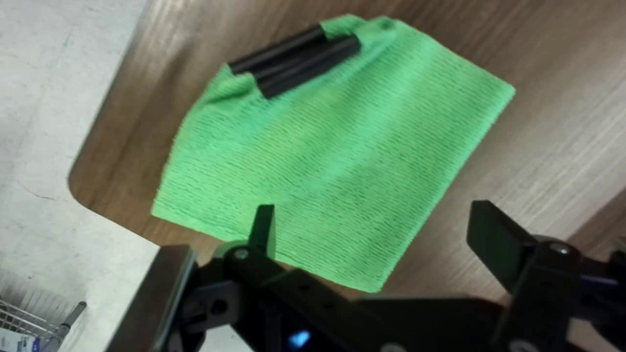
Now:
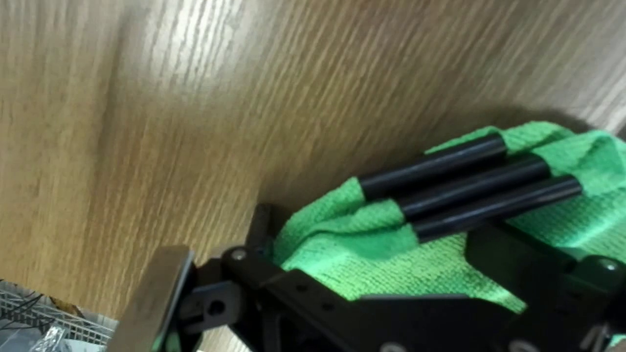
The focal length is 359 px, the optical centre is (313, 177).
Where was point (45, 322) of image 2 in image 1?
out of view
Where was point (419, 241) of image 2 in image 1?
moved
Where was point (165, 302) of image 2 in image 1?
on the gripper
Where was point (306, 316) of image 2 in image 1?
on the gripper
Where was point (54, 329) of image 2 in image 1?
out of view
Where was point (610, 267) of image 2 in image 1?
on the gripper
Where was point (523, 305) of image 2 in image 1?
on the gripper
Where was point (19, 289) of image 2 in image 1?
out of view
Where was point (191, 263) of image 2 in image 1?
on the gripper
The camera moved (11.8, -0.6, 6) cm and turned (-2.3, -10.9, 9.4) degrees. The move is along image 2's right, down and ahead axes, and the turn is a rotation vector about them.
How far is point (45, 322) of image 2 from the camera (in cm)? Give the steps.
Same point in image 1: out of view, so can't triangulate
Estimated depth ~ 106.8 cm
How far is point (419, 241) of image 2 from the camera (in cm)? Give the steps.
Same point in image 1: it moved, so can't triangulate
Estimated depth ~ 13.0 cm
